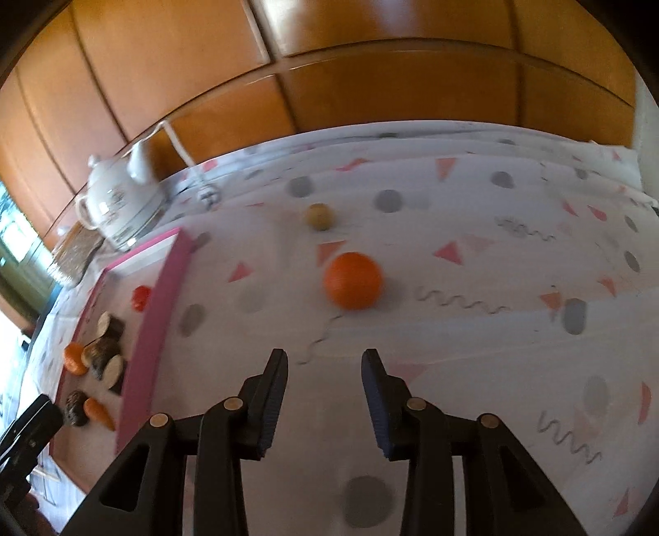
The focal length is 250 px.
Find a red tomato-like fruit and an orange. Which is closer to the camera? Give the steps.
Red tomato-like fruit: pixel (140, 295), depth ≈ 21.0 cm
Orange: pixel (353, 278), depth ≈ 15.5 cm
Comparison: 15.5 < 21.0
Closer to the camera: orange
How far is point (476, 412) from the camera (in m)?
0.109
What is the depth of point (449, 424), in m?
0.070
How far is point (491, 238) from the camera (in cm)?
18.0
